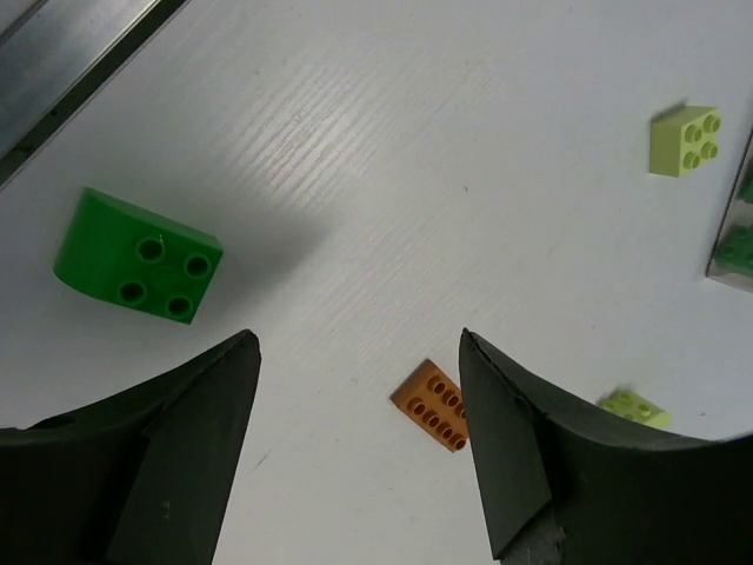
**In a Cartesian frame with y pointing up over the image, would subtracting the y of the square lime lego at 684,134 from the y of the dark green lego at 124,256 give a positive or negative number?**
negative

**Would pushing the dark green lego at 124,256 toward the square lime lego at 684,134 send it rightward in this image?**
yes

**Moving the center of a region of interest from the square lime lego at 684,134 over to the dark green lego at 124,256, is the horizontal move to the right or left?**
left

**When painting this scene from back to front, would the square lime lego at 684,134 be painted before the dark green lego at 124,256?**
yes

